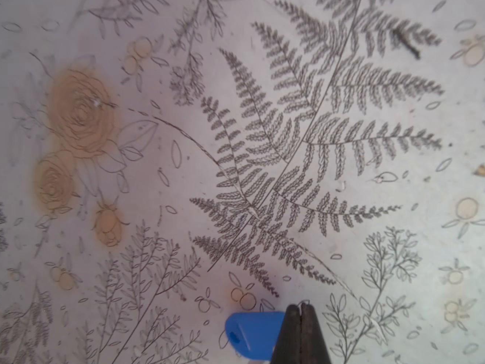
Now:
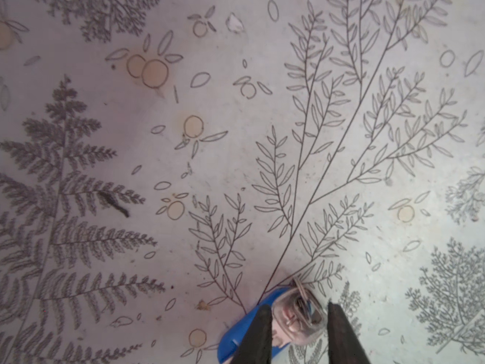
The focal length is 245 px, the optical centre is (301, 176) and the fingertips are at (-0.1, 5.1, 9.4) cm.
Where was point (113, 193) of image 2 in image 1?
[408, 32]
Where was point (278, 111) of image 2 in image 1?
out of view
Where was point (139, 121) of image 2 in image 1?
out of view
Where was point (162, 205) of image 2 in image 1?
[460, 48]
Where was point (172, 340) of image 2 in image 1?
[436, 207]
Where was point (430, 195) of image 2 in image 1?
out of view
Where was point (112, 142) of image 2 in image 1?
out of view
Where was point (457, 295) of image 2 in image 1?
out of view
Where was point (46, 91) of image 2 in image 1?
out of view
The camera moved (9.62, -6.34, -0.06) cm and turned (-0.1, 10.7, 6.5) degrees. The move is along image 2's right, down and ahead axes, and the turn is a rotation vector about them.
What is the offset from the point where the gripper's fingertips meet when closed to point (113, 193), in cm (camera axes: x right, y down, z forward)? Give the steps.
Match in image 1: (408, 32)
Lens distortion: small
Without the rotation = (408, 32) rotated by (0.1, -10.7, -6.5) degrees = (342, 31)
Shift in x = 342 - 113 = 229 px
Pixels from centre = 342 - 301 = 41 px
Depth = (focal length × move right - pixels from centre × move ahead) / shift = (245 × 9.62 - 41 × (-0.06)) / 229 = (2356.9 - (-2.46)) / 229 = 2359.36 / 229 = 10.3 cm
Right of the camera = (x - centre x) × depth / focal length = (113 - 301) × 10.3 / 245 = -7.9 cm
Down from the camera = (y - centre y) × depth / focal length = (193 - 176) × 10.3 / 245 = 0.7 cm
From the fingertips = (right, down, depth) - fingertips = (-7.9, 0.7, 10.3) - (-0.1, 5.1, 9.4) = (-7.8, -4.4, 0.9) cm
Would closing now pinch that exact spot? no
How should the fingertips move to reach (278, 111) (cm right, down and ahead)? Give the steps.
Match in image 1: out of view, so can't triangulate
Estimated depth ≈ 10.2 cm
Right of the camera ≈ -1.0 cm
Down from the camera ≈ -2.5 cm
From the fingertips = (right, down, depth) - fingertips = (-1.0, -2.5, 10.2) - (-0.1, 5.1, 9.4) = (-0.9, -7.6, 0.8) cm
Would closing now pinch that exact spot? no
